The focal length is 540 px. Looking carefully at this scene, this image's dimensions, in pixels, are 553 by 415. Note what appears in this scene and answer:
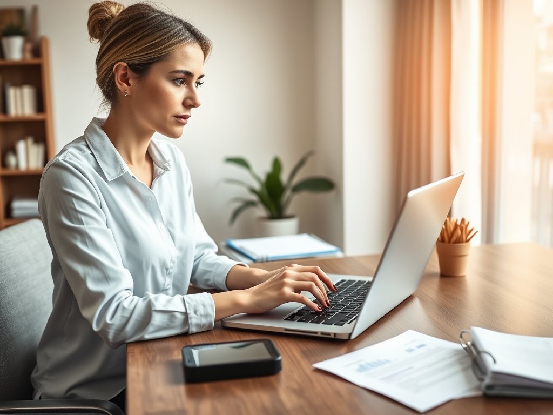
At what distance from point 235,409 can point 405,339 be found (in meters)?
0.34

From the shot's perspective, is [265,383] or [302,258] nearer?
[265,383]

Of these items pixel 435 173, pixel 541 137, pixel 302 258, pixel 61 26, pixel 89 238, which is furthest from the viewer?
pixel 61 26

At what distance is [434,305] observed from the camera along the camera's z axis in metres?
1.07

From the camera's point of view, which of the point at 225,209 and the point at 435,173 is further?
the point at 225,209

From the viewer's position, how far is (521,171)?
7.79ft

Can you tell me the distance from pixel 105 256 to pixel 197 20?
2.83 metres

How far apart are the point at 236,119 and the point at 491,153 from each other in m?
1.73

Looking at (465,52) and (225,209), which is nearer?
(465,52)

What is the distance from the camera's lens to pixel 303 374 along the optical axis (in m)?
0.77

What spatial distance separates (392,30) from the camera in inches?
123

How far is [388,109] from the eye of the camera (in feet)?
10.5

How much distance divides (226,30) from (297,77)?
1.86 feet

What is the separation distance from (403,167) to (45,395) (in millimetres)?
2395

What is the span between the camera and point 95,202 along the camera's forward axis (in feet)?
3.46

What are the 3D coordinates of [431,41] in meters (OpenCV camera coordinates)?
(0.82, -0.87, 2.83)

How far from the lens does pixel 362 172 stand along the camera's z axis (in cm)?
321

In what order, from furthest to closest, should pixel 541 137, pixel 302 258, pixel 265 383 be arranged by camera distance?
1. pixel 541 137
2. pixel 302 258
3. pixel 265 383

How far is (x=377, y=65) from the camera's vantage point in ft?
10.3

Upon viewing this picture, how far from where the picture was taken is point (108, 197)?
1.10 meters

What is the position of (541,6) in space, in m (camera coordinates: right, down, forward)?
(1.09, -0.82, 2.21)

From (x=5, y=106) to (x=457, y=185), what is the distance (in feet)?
10.0

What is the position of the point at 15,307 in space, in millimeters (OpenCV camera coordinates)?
(-566, 217, 1167)
